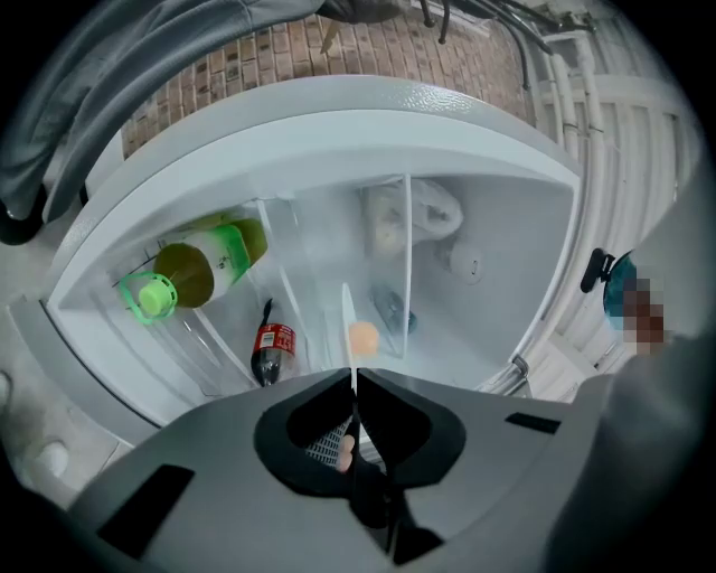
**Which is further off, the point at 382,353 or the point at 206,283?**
point at 382,353

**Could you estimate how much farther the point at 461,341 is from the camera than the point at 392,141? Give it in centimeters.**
34.0

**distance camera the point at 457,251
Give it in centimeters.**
39.6

